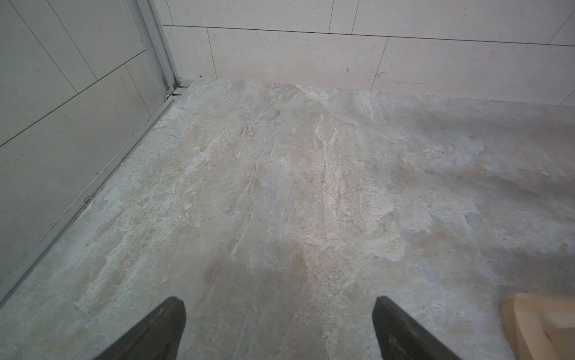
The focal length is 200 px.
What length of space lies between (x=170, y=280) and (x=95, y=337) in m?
0.05

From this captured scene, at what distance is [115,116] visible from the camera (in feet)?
0.96

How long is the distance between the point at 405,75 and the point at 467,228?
0.27m

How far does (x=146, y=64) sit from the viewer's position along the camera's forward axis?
1.085 feet

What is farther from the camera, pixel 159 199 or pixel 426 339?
pixel 159 199

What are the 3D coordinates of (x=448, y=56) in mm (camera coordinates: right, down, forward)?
(283, -205, 336)

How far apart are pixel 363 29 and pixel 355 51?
29 millimetres

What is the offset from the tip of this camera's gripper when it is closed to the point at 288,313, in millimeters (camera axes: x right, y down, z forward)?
(6, 34, 51)

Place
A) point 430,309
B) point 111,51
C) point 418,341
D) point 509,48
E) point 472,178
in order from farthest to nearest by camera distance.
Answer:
point 509,48 > point 111,51 > point 472,178 > point 430,309 > point 418,341

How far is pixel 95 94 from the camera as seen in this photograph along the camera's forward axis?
0.869 feet

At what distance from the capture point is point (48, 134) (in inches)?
8.77

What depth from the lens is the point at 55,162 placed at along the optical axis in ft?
0.76

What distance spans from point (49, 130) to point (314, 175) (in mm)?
298

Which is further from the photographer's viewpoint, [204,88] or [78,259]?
[204,88]

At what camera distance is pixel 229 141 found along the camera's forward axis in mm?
258

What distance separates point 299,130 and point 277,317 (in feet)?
0.68

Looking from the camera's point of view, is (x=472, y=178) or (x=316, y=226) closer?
(x=316, y=226)

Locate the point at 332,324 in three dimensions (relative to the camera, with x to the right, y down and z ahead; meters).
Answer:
(0.038, 0.090, 0.142)

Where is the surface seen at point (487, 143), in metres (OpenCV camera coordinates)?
(0.268, -0.055, 0.258)

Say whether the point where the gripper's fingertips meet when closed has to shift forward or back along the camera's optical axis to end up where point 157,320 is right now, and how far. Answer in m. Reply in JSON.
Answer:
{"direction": "back", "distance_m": 0.018}

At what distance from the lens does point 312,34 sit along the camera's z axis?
33.7 cm

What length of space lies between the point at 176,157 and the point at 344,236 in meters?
0.21

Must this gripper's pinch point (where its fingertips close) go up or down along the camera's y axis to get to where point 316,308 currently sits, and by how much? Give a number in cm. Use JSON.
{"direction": "down", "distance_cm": 3.2}

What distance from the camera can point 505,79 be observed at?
345 mm

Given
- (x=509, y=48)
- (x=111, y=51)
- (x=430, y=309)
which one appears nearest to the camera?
(x=430, y=309)

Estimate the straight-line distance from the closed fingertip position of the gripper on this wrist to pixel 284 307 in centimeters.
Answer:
6.2

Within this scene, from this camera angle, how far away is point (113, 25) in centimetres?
27.5
